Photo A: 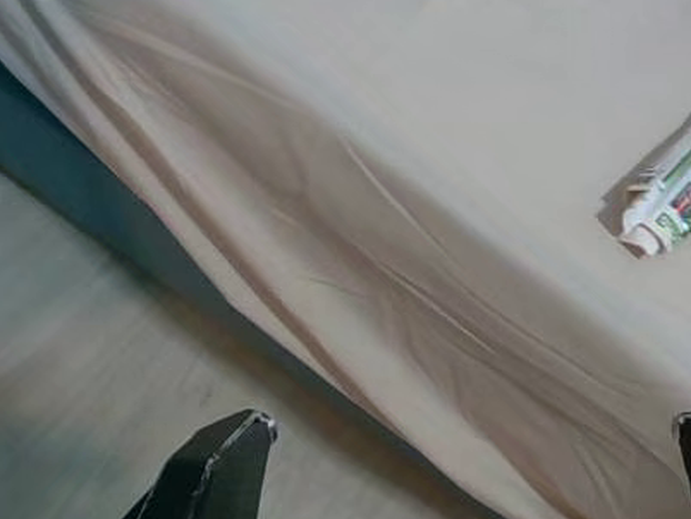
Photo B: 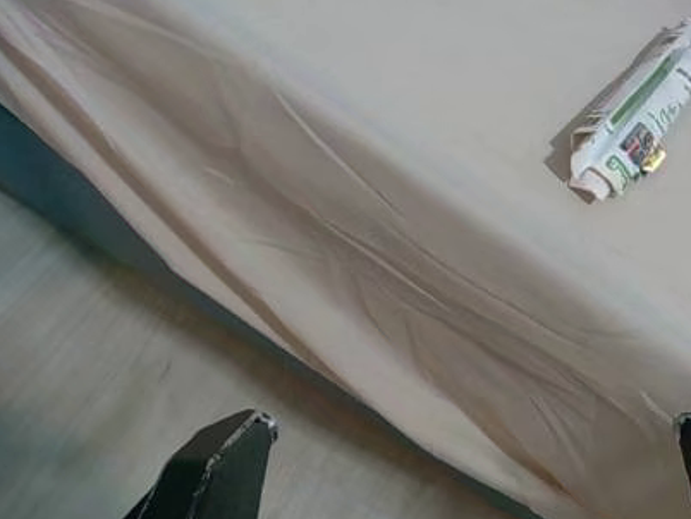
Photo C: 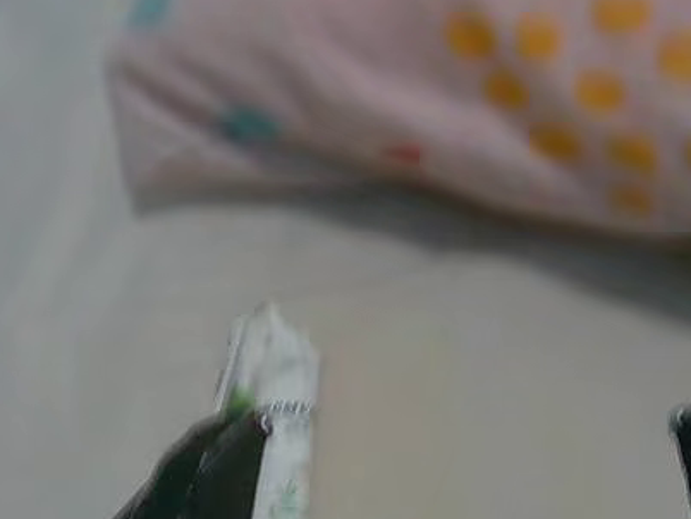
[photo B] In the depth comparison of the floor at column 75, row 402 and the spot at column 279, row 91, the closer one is the spot at column 279, row 91.
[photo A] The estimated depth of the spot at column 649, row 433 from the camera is 37.0 cm.
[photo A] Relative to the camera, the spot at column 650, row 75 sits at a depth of 43.3 cm.
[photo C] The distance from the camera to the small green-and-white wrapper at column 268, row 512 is 21.9 cm.
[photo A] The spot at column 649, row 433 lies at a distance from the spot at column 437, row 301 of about 14.1 cm.
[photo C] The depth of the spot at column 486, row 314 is 26.2 cm.
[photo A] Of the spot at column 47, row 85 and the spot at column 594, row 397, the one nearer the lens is the spot at column 594, row 397.
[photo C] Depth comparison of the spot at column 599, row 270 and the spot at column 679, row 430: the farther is the spot at column 599, row 270.
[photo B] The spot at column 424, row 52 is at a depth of 38.4 cm.
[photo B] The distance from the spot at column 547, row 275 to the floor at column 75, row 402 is 52.9 cm.
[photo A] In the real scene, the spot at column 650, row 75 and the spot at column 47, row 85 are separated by 38.7 cm, point to point.
